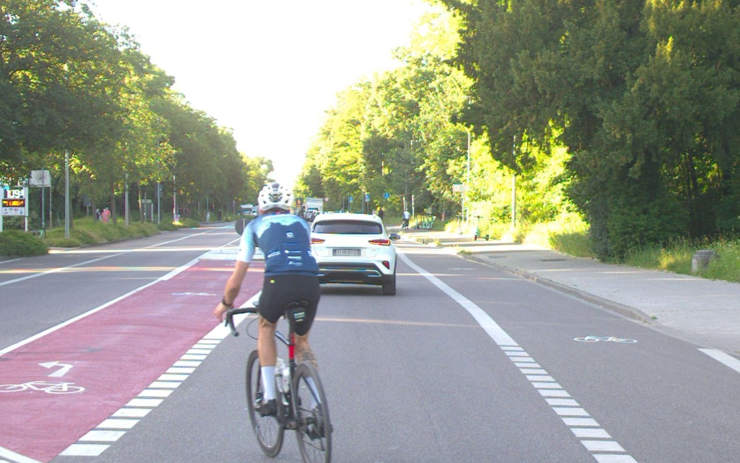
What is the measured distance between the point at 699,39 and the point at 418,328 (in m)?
23.5

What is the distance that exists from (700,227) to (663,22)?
6370 mm

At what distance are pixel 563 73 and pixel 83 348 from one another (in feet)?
89.2

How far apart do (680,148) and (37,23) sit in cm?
2174

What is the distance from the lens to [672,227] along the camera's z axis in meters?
46.8

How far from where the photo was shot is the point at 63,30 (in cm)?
6014

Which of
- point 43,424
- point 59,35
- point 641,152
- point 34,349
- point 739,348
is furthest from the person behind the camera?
point 59,35

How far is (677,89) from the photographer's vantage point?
142 ft

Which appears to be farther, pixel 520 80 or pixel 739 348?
pixel 520 80

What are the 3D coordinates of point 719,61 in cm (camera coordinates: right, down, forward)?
(899, -433, 4551)

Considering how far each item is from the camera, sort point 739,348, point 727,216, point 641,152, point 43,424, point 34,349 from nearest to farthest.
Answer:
1. point 43,424
2. point 34,349
3. point 739,348
4. point 641,152
5. point 727,216

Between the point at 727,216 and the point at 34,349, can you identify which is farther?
the point at 727,216

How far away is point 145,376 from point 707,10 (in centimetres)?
3184

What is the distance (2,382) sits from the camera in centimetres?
1518

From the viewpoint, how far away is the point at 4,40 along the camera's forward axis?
60.7 m

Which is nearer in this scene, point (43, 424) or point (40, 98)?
point (43, 424)

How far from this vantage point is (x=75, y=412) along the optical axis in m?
13.2

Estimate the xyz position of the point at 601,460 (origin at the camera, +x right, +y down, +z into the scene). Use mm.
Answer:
(1502, 1473, 11475)

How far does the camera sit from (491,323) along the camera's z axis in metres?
24.6

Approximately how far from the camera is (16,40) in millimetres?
60553

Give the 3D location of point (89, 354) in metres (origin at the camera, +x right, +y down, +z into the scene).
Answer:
(-2.88, 1.25, 18.21)

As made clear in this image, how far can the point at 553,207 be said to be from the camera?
7731 centimetres

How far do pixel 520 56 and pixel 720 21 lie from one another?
523cm
